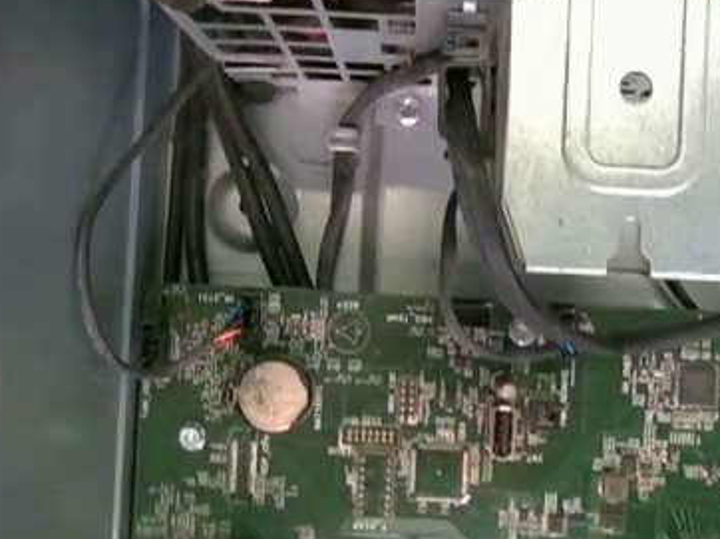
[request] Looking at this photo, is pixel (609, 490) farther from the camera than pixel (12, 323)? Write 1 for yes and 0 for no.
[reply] 1
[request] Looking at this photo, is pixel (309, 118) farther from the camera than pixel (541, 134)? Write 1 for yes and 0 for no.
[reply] 1
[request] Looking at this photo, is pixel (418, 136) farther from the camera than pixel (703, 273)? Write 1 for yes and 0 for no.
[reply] 1
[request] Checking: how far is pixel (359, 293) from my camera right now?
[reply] 232 mm.
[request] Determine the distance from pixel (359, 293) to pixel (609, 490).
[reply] 92 mm.
